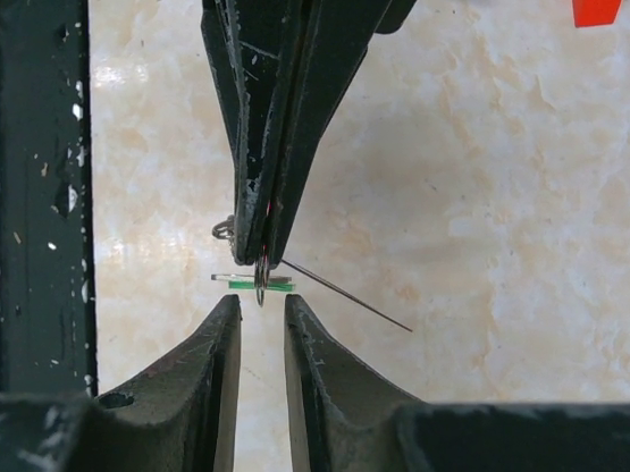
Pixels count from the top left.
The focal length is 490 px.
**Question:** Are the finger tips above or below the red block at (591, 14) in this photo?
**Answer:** Below.

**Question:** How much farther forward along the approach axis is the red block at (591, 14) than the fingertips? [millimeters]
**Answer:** 239 millimeters.

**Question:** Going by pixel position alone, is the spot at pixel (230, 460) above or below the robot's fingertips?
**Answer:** Below.

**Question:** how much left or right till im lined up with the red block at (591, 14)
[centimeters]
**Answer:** Right 21.3 centimeters.

